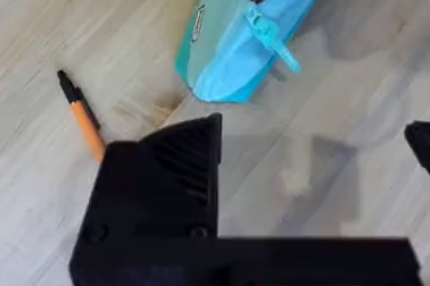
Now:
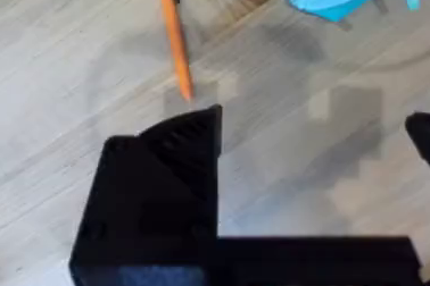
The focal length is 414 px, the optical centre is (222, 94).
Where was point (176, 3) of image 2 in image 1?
[98, 130]
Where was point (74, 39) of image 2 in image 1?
[7, 193]
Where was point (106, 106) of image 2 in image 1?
[54, 249]
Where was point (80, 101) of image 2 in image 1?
[26, 253]
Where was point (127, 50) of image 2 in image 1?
[62, 187]
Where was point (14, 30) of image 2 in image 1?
out of view
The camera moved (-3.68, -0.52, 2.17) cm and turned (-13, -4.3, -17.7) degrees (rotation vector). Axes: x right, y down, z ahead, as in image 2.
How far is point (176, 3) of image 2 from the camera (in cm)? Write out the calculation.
Match in image 1: (98, 130)
Lens distortion: small
With the camera's turn undone = (98, 130) rotated by (13, 4.3, 17.7) degrees = (139, 3)
Parallax in x = 139 - 176 = -37 px
Pixels from centre = 139 - 222 = -83 px
Depth = (focal length * move right - pixels from centre * move ahead) / parallax = (414 * (-3.68) - (-83) * 2.17) / (-37) = (-1523.52 - (-180.11)) / (-37) = -1343.41 / (-37) = 36.3 cm
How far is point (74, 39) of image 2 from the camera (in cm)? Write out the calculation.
Match in image 1: (7, 193)
Lens distortion: small
With the camera's turn undone = (7, 193) rotated by (13, 4.3, 17.7) degrees = (42, 35)
Parallax in x = 42 - 74 = -32 px
Pixels from centre = 42 - 222 = -180 px
Depth = (focal length * move right - pixels from centre * move ahead) / parallax = (414 * (-3.68) - (-180) * 2.17) / (-32) = (-1523.52 - (-390.6)) / (-32) = -1132.92 / (-32) = 35.4 cm
